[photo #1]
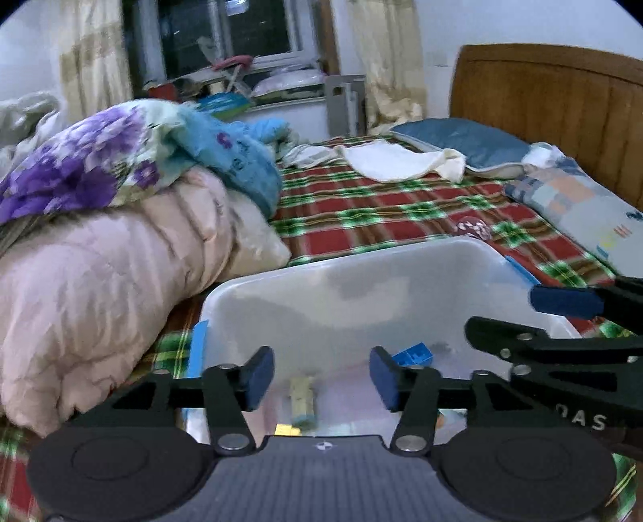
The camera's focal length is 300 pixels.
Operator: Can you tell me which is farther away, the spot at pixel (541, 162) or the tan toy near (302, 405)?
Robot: The spot at pixel (541, 162).
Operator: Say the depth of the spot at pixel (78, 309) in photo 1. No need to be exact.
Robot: 27 cm.
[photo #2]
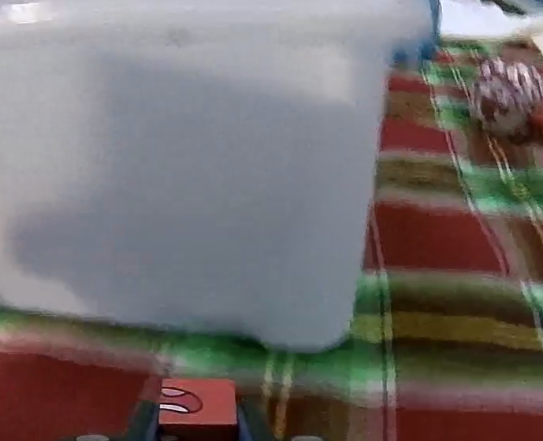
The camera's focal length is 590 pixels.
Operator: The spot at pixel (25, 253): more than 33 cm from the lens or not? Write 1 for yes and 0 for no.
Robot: 0
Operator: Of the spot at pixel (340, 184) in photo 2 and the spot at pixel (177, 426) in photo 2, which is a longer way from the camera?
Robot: The spot at pixel (340, 184) in photo 2.
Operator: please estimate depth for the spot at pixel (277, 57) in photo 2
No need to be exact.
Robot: 17 cm.
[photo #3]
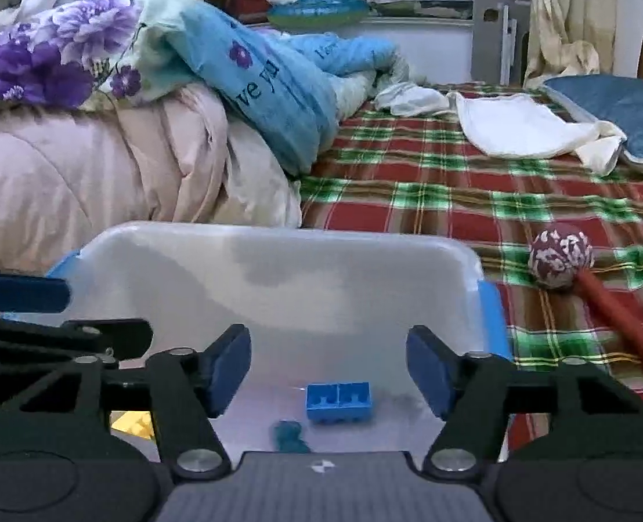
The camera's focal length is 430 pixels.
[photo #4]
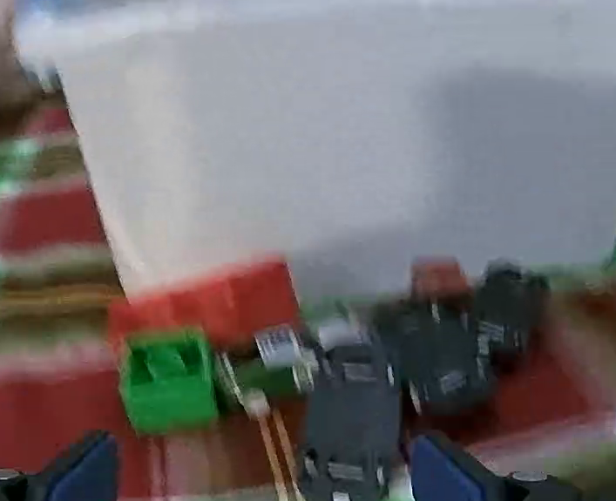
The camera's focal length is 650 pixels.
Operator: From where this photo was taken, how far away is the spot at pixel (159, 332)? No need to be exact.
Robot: 24 cm.
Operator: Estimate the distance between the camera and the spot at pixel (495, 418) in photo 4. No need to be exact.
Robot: 22 cm.
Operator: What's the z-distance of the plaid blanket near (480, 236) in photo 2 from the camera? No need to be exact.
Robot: 32 cm.
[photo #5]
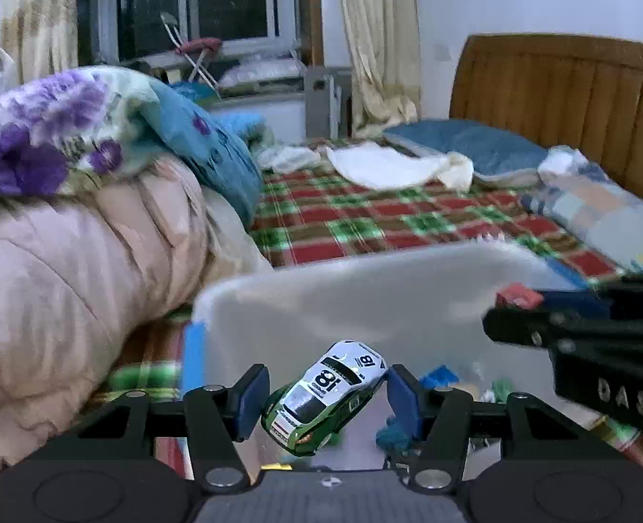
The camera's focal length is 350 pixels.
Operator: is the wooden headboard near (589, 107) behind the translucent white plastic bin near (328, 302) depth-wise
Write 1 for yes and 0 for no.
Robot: 1
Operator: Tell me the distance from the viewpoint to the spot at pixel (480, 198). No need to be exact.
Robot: 79 cm.
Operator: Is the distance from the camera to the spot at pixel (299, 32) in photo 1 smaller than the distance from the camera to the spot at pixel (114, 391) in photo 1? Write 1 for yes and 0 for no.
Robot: 0
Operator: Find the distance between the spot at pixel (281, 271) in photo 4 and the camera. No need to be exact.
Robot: 25 cm.
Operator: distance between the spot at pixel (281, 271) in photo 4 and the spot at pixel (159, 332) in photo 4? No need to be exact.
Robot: 5 cm.
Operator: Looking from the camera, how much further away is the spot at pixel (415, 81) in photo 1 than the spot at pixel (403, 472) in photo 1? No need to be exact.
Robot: 155 cm.
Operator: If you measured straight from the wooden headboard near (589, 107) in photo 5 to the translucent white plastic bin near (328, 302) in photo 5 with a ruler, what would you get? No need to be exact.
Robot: 112 cm.
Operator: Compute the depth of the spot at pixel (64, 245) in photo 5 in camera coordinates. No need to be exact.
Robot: 28 cm.
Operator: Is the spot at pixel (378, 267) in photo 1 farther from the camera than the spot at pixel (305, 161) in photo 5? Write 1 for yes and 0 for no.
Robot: 0
